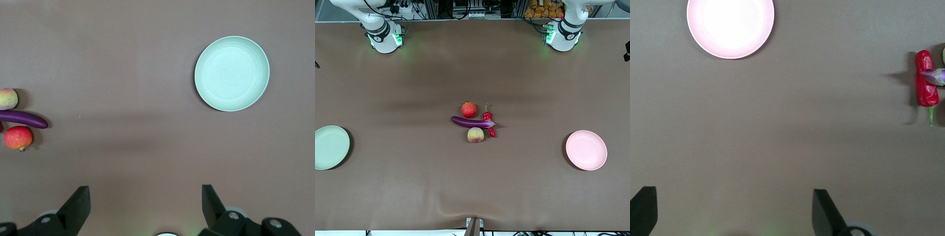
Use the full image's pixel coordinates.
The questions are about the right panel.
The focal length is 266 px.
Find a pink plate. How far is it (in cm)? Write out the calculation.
Position in the image: (731, 13)
Endpoints: (686, 13), (774, 13)
Apparent size = 774 - 686 = 88 px
Real size ≈ 20.0 cm
Distance = focal length × real size / apparent size = 266 × 20.0 / 88 = 60.5 cm
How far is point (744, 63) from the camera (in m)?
0.643
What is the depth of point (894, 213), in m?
0.712
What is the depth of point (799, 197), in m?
0.708
